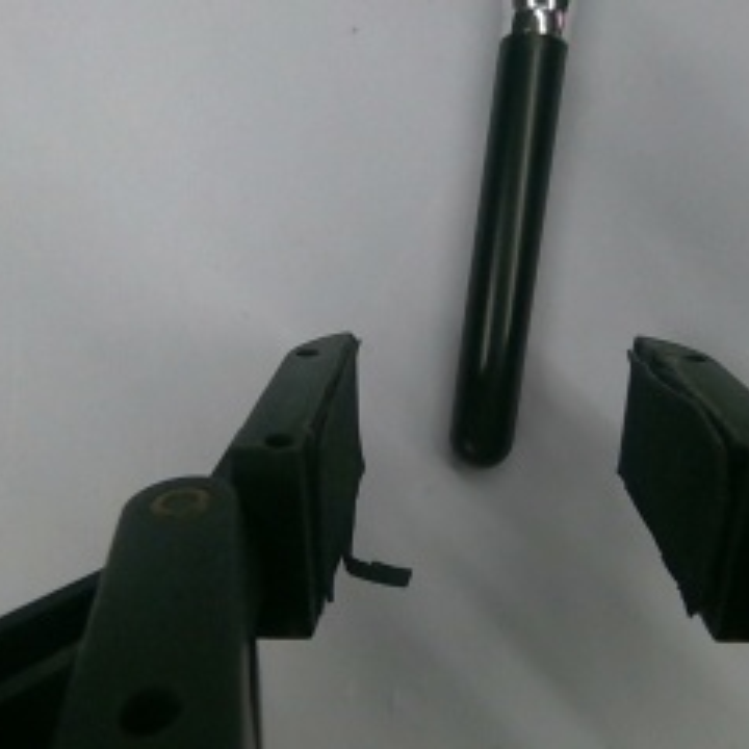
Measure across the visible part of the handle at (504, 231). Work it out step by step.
Actual size ≈ 1.1 cm
Edges: (479, 228), (541, 236)
Size in the image = √((541 - 479)² + (236 - 228)²) = 63 px
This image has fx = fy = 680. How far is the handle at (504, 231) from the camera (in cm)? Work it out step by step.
Depth = focal length × actual size / size in the image = 680 × 1.1 / 63 = 11.9 cm
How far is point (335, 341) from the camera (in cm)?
10.0
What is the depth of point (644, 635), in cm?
13.2
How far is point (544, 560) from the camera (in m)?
0.13
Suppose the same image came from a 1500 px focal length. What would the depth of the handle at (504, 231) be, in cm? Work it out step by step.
Depth = focal length × actual size / size in the image = 1500 × 1.1 / 63 = 26.2 cm
